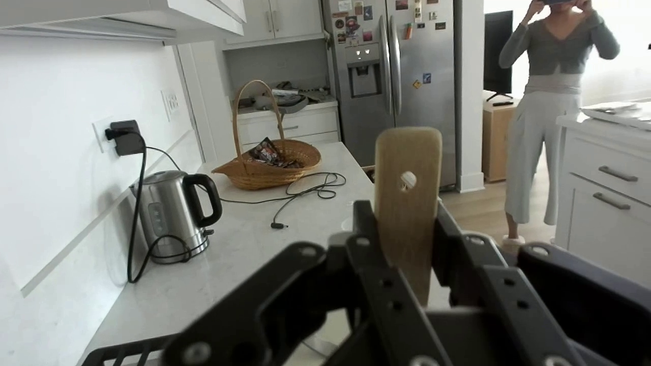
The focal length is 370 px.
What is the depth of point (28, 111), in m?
0.607
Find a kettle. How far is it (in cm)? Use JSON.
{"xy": [175, 221], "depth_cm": 82.8}
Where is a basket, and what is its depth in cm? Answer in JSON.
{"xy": [252, 176], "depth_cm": 118.5}
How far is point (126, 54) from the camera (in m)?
1.042
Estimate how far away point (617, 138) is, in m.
1.402
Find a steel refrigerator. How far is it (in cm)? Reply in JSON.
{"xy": [392, 38], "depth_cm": 261.6}
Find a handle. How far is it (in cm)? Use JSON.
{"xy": [197, 179], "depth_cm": 84.9}
